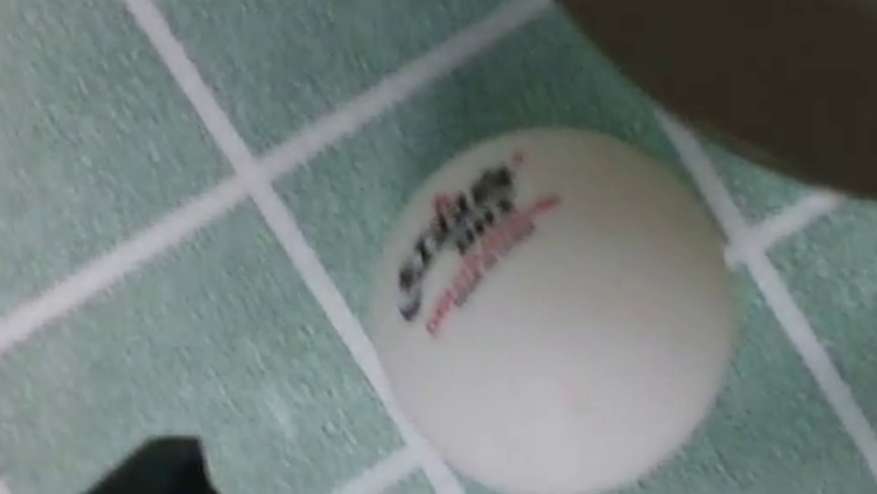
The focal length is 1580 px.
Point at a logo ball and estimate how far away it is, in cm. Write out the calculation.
Location: (555, 310)
Edge pixels: (409, 204), (700, 423)
Size in the image = √((700 − 409)² + (423 − 204)²) = 364 px
Real size ≈ 3.9 cm
Depth = focal length × real size / size in the image = 1580 × 3.9 / 364 = 16.9 cm
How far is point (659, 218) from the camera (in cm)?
16.5
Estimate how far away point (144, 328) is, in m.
0.20
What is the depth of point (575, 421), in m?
0.16
